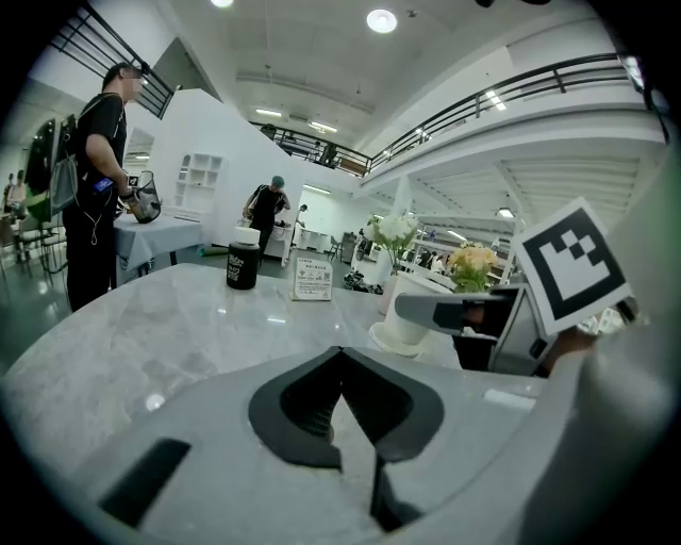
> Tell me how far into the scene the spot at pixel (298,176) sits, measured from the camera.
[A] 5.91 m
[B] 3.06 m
[B]
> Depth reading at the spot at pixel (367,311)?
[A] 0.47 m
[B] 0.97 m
[A]
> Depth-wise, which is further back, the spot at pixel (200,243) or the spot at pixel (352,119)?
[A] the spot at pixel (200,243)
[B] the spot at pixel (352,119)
[B]
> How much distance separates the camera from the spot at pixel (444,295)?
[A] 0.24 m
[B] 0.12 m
[B]
